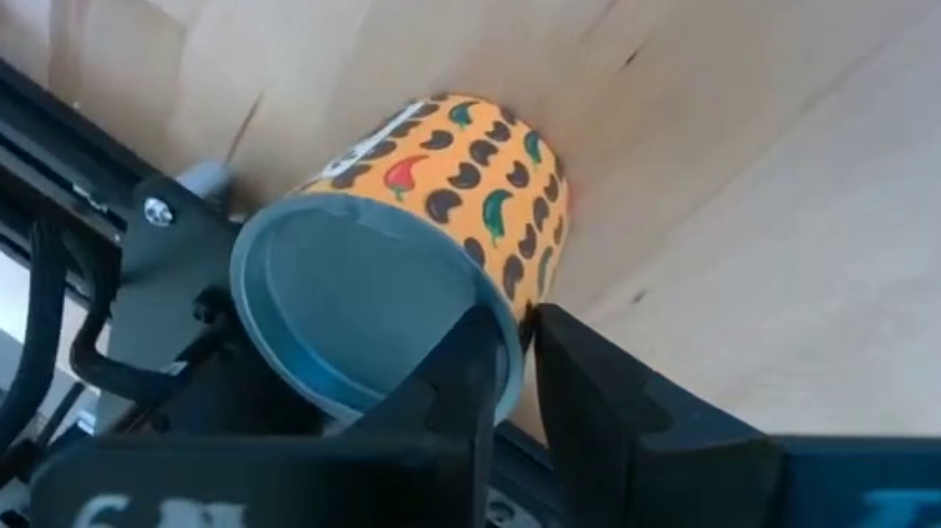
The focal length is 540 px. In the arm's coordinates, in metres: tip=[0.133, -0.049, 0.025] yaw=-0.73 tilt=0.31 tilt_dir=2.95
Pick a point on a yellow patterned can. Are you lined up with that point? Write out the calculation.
Yellow patterned can: at (418, 232)
Spot straight below the gripper: (541, 222)
Offset right in the image ≈ -0.016 m
Offset up in the image ≈ 0.024 m
Image right, in the arm's axes = (cos(yaw), sin(yaw)) = (cos(-0.73), sin(-0.73)) = (0.745, -0.667)
Image up, in the arm's axes = (-sin(yaw), cos(yaw)) = (0.667, 0.745)
Move = offset right · image right + offset up · image up = -0.016 · (0.745, -0.667) + 0.024 · (0.667, 0.745) = (0.004, 0.029) m
New position = tip + move = (0.133, -0.049) + (0.004, 0.029) = (0.137, -0.020) m
Distance to move = √(0.004² + 0.029²) = 0.029 m
Lined up (within 0.02 m)? 0.029 ≥ 0.02, so no
